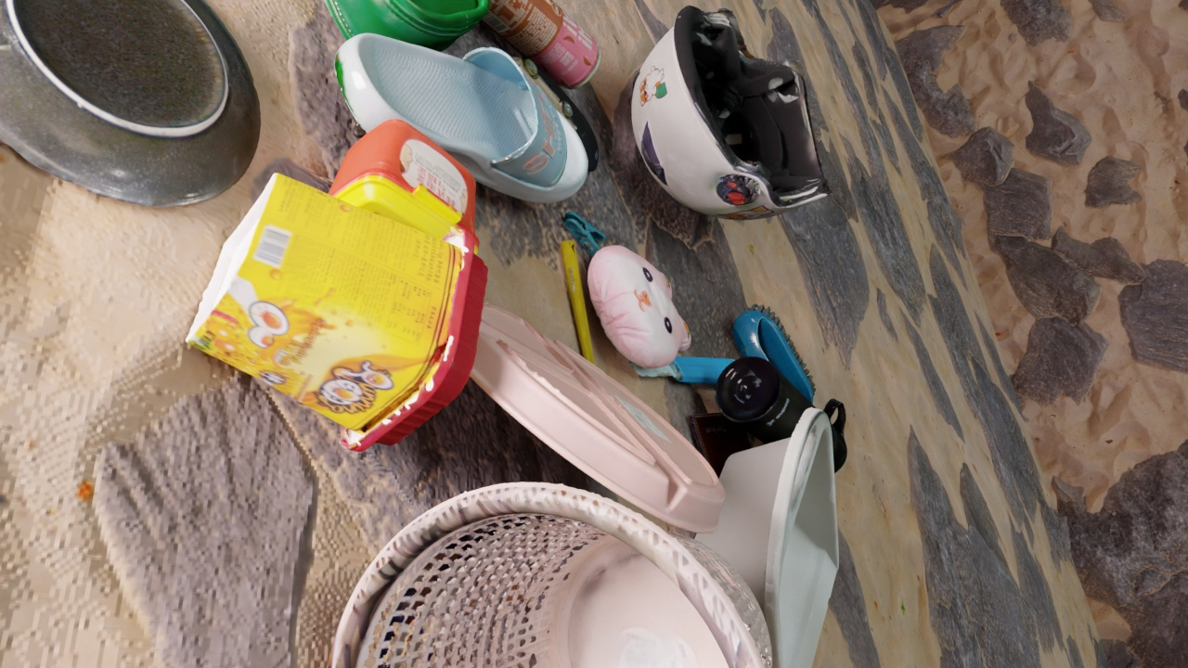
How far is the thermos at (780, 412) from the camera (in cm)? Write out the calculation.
Opposite edges: (718, 376), (847, 449)
Physical size parallel to the image plane ≈ 15.9 cm
Apparent size = √((847 - 718)² + (449 - 376)²) = 148 px
Focal length ≈ 850 px
Depth = focal length × physical size / apparent size = 850 × 15.9 / 148 = 91.3 cm
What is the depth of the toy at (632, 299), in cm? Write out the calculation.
Opposite edges: (606, 245), (662, 367)
Physical size parallel to the image plane ≈ 12.6 cm
Apparent size = √((662 - 606)² + (367 - 245)²) = 134 px
Depth = focal length × physical size / apparent size = 850 × 12.6 / 134 = 79.9 cm
